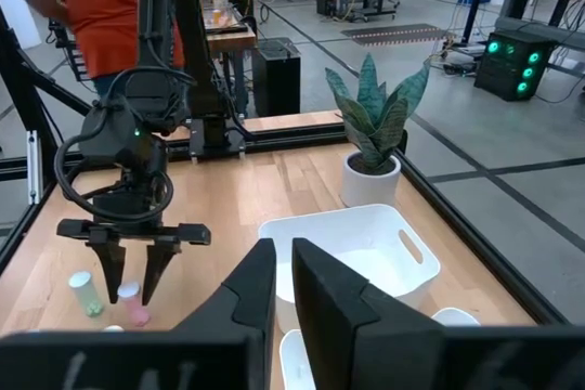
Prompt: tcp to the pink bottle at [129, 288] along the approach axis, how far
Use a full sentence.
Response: Depth-wise, along the approach, the pink bottle at [129, 288] lies in front of the fingers by 0.262 metres.

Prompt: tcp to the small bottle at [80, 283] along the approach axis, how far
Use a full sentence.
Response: Depth-wise, along the approach, the small bottle at [80, 283] lies in front of the fingers by 0.267 metres.

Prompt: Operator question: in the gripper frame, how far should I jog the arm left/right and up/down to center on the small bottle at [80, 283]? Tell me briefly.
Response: The gripper should go 0.224 metres left and 0.199 metres down.

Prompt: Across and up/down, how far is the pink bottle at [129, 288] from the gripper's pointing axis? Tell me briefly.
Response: The gripper should go 0.162 metres left and 0.203 metres down.

